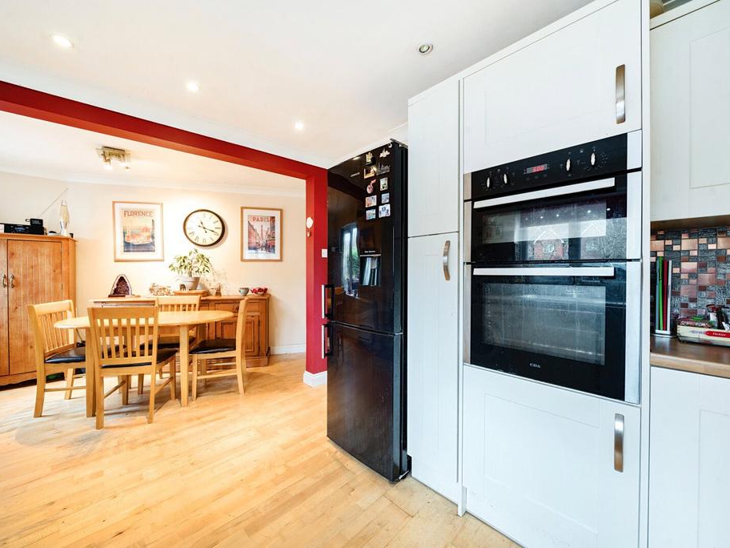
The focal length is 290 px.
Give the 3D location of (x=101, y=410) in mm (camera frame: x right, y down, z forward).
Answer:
(-2041, 1058, 2298)

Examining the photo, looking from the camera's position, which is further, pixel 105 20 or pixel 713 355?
pixel 105 20

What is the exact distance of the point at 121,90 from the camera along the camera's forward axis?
86.1 inches

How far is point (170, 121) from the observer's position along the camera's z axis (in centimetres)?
246

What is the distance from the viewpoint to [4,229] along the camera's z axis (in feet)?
10.3

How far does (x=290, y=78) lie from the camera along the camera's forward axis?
2.02m

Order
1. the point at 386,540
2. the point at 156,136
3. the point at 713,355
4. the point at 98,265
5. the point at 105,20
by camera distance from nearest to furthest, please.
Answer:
the point at 713,355 → the point at 386,540 → the point at 105,20 → the point at 156,136 → the point at 98,265

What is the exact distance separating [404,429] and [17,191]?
5049 mm

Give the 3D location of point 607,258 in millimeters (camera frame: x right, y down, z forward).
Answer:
(868, -57, 1031)

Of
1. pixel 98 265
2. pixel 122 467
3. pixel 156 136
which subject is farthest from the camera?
pixel 98 265

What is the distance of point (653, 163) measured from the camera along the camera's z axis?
3.81ft

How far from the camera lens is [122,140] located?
2.88 meters

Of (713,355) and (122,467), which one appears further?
(122,467)

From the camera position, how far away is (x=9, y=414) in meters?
2.54

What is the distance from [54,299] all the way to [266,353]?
2.39 metres

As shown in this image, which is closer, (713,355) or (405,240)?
(713,355)

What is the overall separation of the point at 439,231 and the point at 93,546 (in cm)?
214

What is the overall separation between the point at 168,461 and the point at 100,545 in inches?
24.0

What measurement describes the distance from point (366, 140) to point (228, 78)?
1360 millimetres

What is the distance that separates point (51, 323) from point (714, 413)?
431 centimetres

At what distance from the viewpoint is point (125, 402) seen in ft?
8.98

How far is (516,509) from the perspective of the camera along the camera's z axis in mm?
1267

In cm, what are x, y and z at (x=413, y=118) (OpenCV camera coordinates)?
(28, -88, 166)
